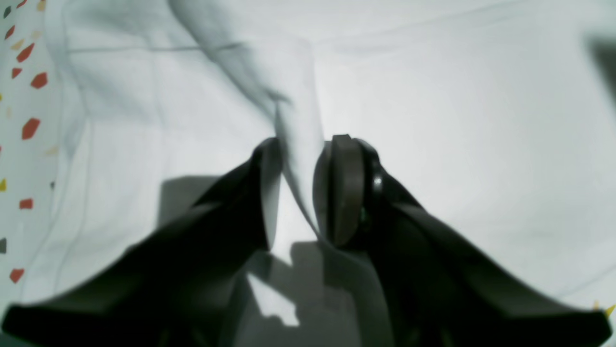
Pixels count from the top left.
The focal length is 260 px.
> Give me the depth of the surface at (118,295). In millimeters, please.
About 47 millimeters from the camera.
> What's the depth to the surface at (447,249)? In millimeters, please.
60 millimeters or so.
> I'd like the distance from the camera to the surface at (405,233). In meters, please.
Roughly 0.073 meters.
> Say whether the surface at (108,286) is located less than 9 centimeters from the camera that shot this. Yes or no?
yes
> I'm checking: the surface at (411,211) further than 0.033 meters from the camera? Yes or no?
yes
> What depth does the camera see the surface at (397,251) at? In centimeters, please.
The camera is 7.7 centimeters from the surface at (397,251).
